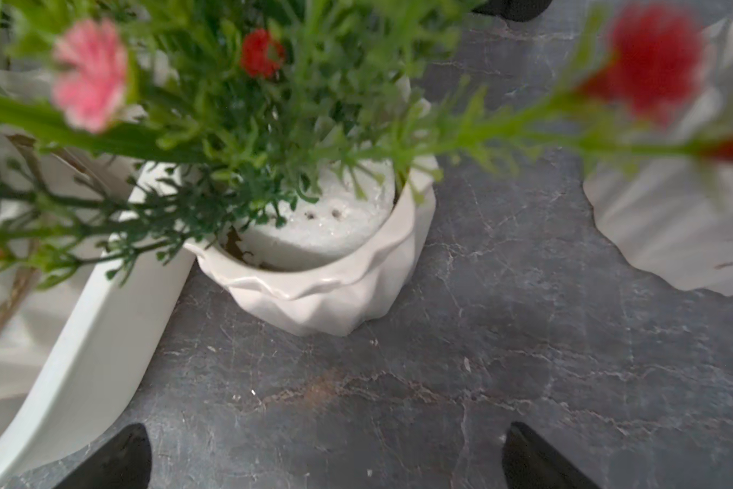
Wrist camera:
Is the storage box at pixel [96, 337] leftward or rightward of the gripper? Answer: Left.
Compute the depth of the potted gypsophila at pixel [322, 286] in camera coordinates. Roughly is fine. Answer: 4 inches.
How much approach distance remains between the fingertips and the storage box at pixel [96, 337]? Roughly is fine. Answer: 1 inch.
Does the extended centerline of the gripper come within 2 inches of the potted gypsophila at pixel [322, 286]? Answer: Yes.
